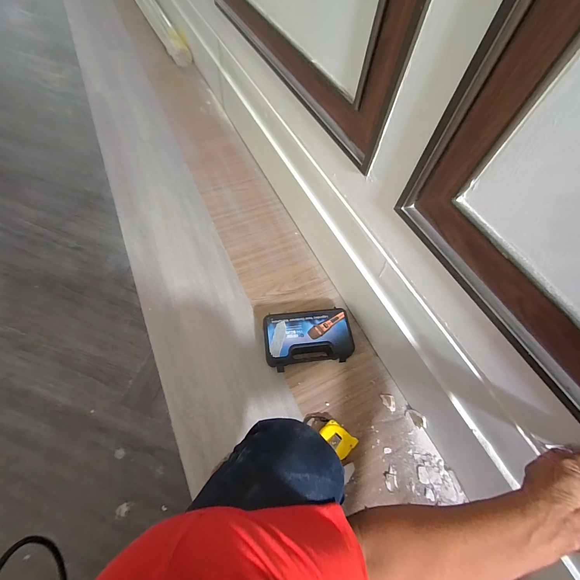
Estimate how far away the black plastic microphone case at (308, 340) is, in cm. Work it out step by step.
Edges: (264, 344), (352, 335)
Actual size ~ 25.3 cm
Apparent size = sqrt((352 - 264)**2 + (344 - 335)**2) = 88 px
Focal length ~ 270 px
Depth = focal length * actual size / apparent size = 270 * 25.3 / 88 = 77.6 cm
